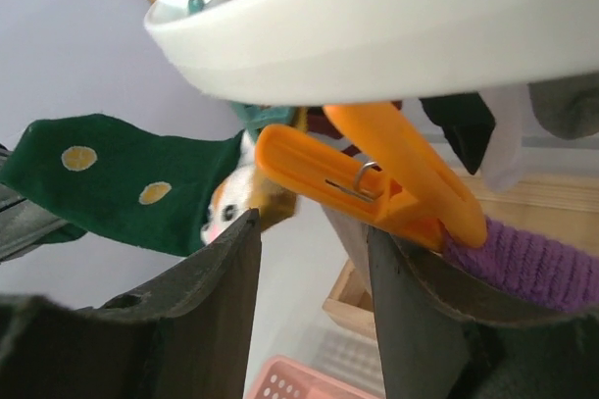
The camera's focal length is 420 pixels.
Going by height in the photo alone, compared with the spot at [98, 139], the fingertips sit lower.
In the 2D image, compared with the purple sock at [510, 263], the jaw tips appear higher.
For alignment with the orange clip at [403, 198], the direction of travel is right.
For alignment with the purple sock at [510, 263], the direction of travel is right.
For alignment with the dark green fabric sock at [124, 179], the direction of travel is left.
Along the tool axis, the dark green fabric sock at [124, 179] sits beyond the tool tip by 5.2 cm.
